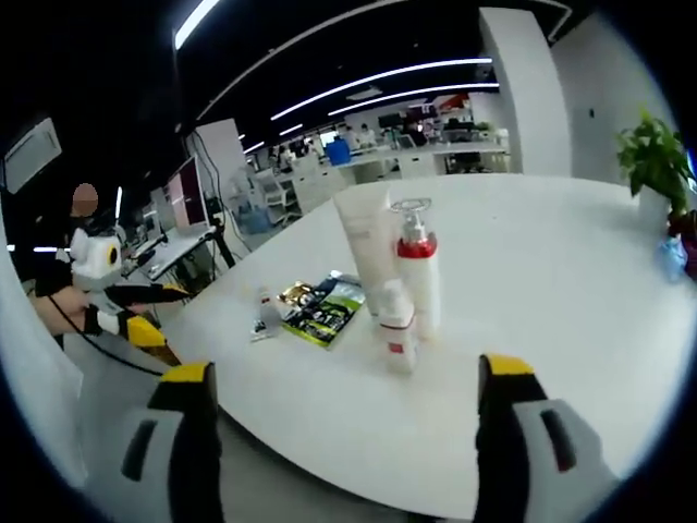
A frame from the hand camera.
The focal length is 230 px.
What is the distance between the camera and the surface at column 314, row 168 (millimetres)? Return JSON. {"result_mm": 3108}
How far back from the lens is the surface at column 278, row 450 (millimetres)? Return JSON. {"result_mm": 169}
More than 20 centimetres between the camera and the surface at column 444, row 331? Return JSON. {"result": true}
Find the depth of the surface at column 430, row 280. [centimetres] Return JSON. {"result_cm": 21.7}
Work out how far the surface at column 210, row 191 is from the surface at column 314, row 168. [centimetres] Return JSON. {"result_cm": 251.2}
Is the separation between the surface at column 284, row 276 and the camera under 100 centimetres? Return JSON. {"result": true}
